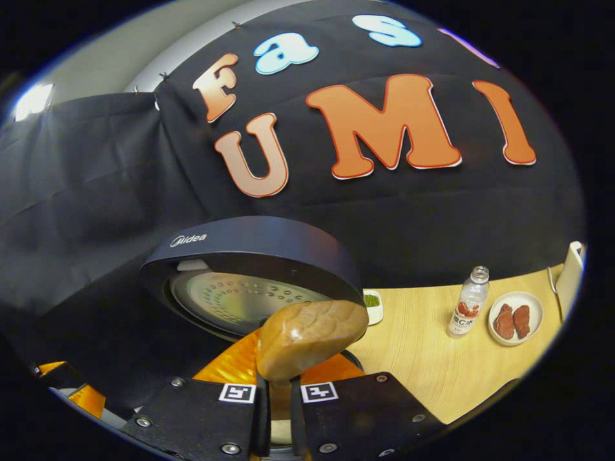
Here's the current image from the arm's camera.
- depth reading for the spot at pixel (202, 241): 111 millimeters
- the spot at pixel (189, 190) ↔ the spot at pixel (202, 241) distance: 759 millimeters
- distance camera to the spot at pixel (164, 367): 581 millimeters
- extra camera distance the spot at pixel (387, 239) compared to the spot at pixel (299, 265): 481 millimeters
- camera range to the spot at pixel (189, 190): 721 millimeters
- viewer distance to the spot at pixel (168, 281): 137 millimeters
- the spot at pixel (146, 328) depth estimate: 582 millimeters
